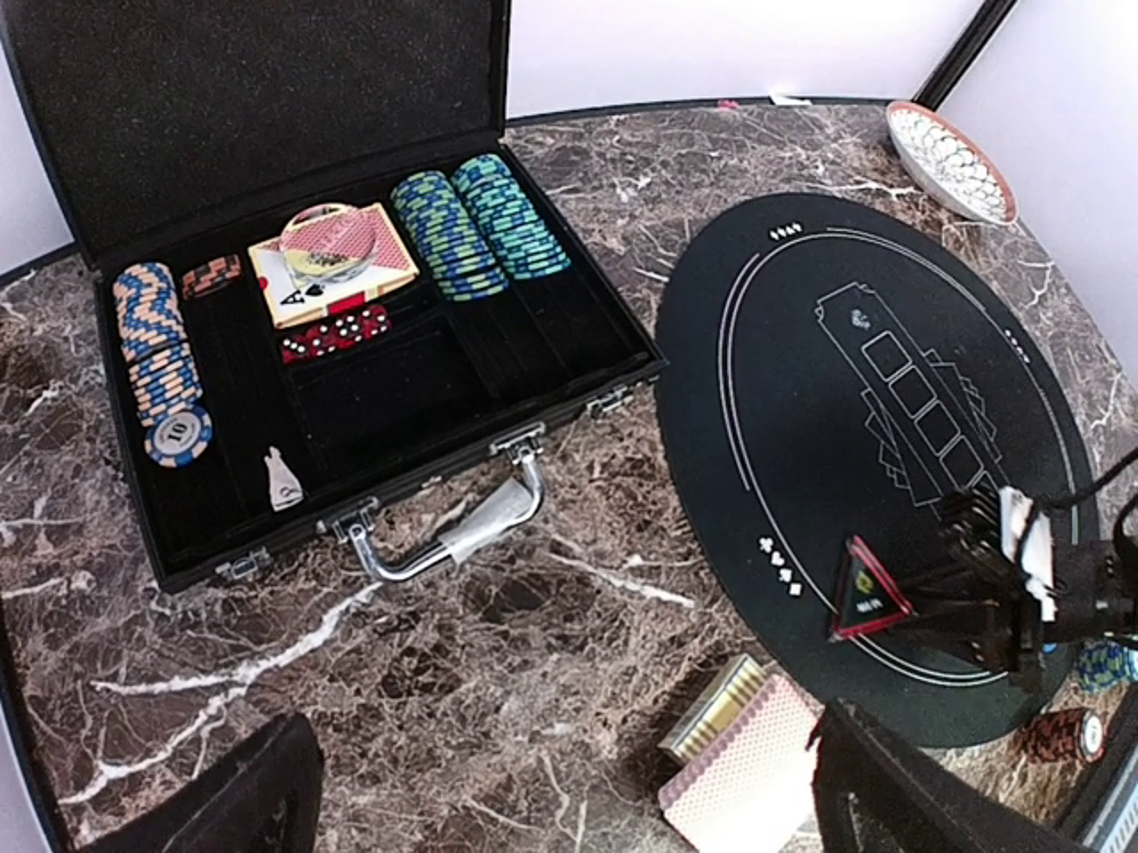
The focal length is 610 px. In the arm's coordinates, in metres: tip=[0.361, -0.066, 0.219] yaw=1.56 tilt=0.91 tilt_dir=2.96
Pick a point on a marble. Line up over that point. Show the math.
Marble: pixel (491, 701)
Where the gripper would land: (473, 729)
Error right in the picture ~ 0.009 m
Error up in the picture ~ 0.015 m
Picture right, in the arm's axes = (cos(yaw), sin(yaw)) = (cos(1.56), sin(1.56)) = (0.011, 1.000)
Picture up, in the arm's axes = (-sin(yaw), cos(yaw)) = (-1.000, 0.011)
Move = error right * picture right + error up * picture up = 0.009 * (0.011, 1.000) + 0.015 * (-1.000, 0.011) = (-0.015, 0.009) m
Target = tip + move = (0.361, -0.066) + (-0.015, 0.009) = (0.346, -0.057) m
Distance to move = sqrt((-0.015)**2 + 0.009**2) = 0.017 m
Lined up before the move (within 0.02 m)? 0.017 < 0.02, so yes
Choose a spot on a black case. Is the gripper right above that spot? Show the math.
Black case: pixel (196, 123)
Where the gripper would land: (473, 729)
Error right in the picture ~ -0.190 m
Error up in the picture ~ 0.292 m
Picture right, in the arm's axes = (cos(yaw), sin(yaw)) = (cos(1.56), sin(1.56)) = (0.011, 1.000)
Picture up, in the arm's axes = (-sin(yaw), cos(yaw)) = (-1.000, 0.011)
Move = error right * picture right + error up * picture up = -0.190 * (0.011, 1.000) + 0.292 * (-1.000, 0.011) = (-0.294, -0.187) m
Target = tip + move = (0.361, -0.066) + (-0.294, -0.187) = (0.067, -0.253) m
Distance to move = sqrt((-0.294)**2 + (-0.187)**2) = 0.348 m
Lined up (within 0.02 m)? 0.348 >= 0.02, so no
